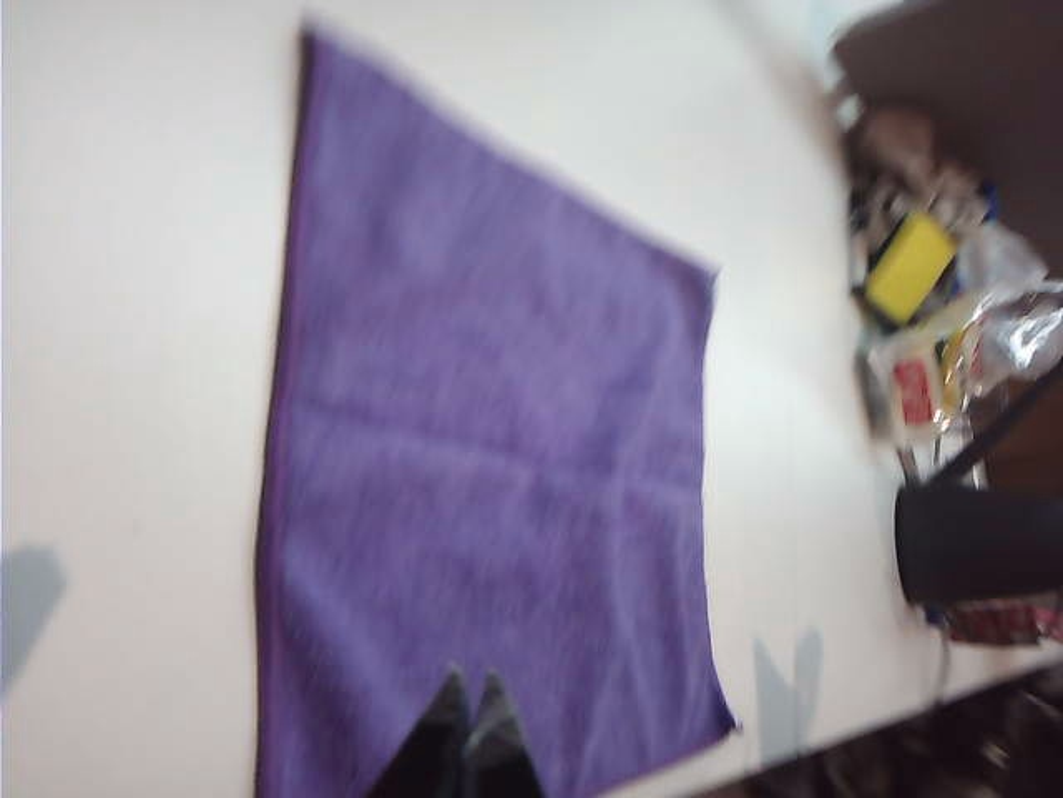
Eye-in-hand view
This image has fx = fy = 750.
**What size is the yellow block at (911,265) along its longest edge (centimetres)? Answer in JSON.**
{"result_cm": 11.5}

